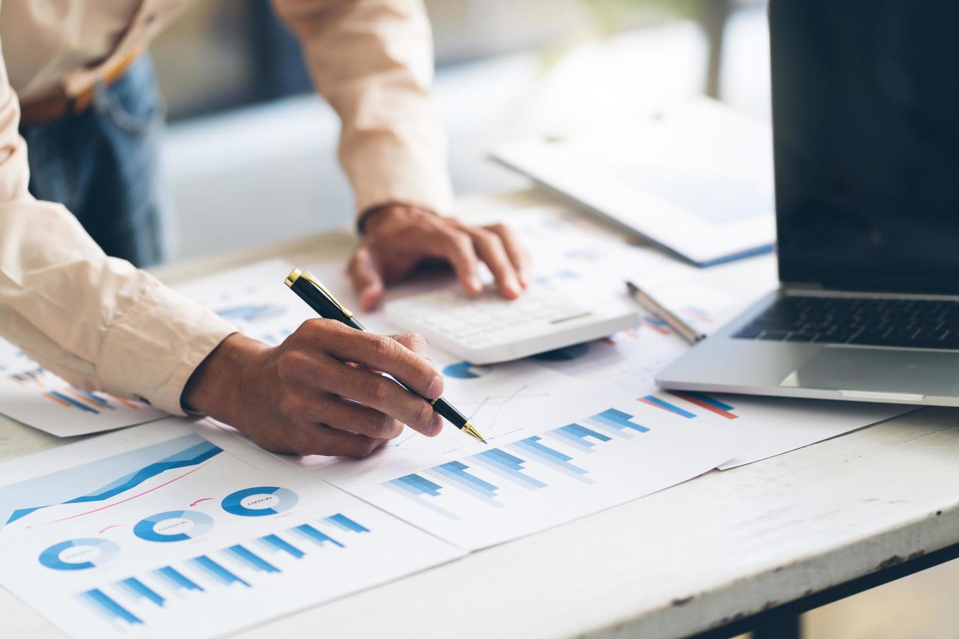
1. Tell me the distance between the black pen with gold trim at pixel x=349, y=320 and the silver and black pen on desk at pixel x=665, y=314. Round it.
22 cm
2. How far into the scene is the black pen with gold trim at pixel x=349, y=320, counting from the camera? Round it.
87 cm
